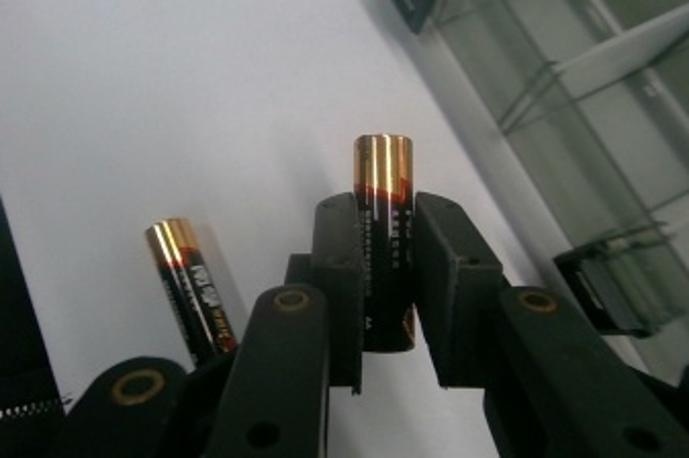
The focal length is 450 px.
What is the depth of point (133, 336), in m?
0.143
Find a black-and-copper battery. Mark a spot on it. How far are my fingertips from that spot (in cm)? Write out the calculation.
Where the fingertips would meet: at (377, 238), depth: about 11.2 cm
Black-and-copper battery: at (189, 285), depth: about 13.2 cm
Forward = object depth - fingertip depth = 13.2 - 11.2 = 2.0 cm
Right of the fingertips: about -5.4 cm
Down from the fingertips: about 1.5 cm
Total distance = sqrt(forward^2 + right^2 + down^2) = sqrt(2.0^2 + (-5.4)^2 + 1.5^2) = 6.0 cm
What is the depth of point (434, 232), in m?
0.080
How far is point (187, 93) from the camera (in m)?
0.162
